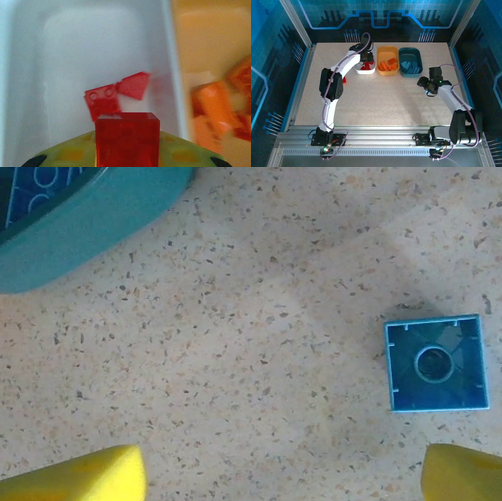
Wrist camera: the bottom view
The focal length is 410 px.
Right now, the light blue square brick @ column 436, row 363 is 7.6 centimetres from the gripper tips.
